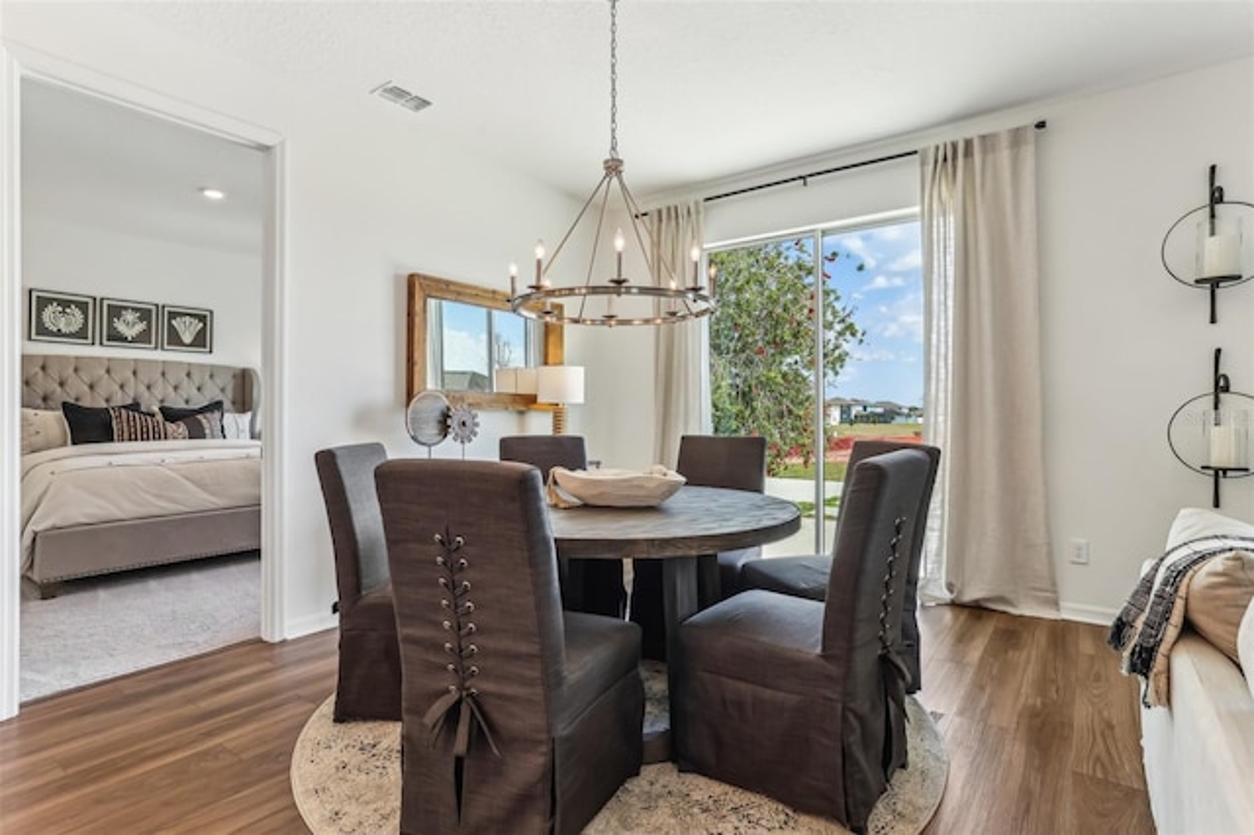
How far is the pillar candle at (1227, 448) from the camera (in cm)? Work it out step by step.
Edges: (1226, 422), (1226, 469)
Actual size ~ 20.5 cm
Apparent size = 469 - 422 = 47 px
Focal length ~ 630 px
Distance from the camera = focal length * actual size / apparent size = 630 * 20.5 / 47 = 274.8 cm
